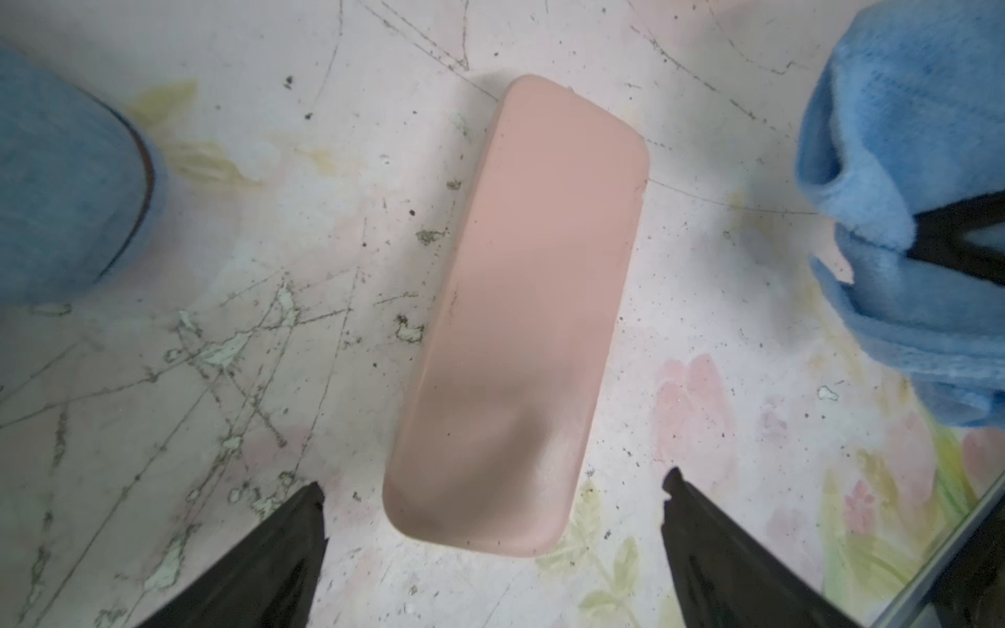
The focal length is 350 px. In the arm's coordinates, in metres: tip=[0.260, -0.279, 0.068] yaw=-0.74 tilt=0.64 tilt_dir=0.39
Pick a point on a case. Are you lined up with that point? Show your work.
Case: pixel (517, 326)
Where the gripper would land if lowered straight down: (473, 472)
Offset right in the image ~ 0.014 m
Offset up in the image ~ 0.047 m
Image right, in the arm's axes = (cos(yaw), sin(yaw)) = (cos(-0.74), sin(-0.74)) = (0.738, -0.674)
Image up, in the arm's axes = (-sin(yaw), cos(yaw)) = (0.674, 0.738)
Move = offset right * image right + offset up * image up = 0.014 * (0.738, -0.674) + 0.047 * (0.674, 0.738) = (0.042, 0.025) m
Goal = tip + move = (0.260, -0.279) + (0.042, 0.025) = (0.302, -0.254) m
Distance to move = sqrt(0.042**2 + 0.025**2) = 0.049 m
Lined up (within 0.02 m)? 0.049 >= 0.02, so no
